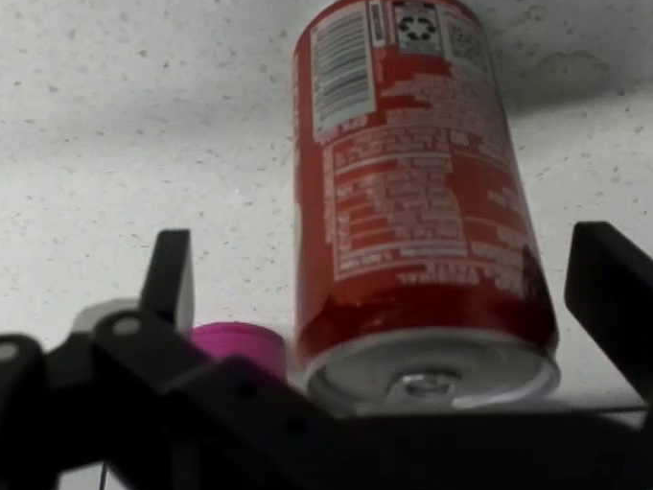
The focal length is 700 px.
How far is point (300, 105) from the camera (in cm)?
19.0
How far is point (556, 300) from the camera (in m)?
0.347
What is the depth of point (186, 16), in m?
0.206
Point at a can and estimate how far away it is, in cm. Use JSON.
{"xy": [408, 172], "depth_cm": 15.3}
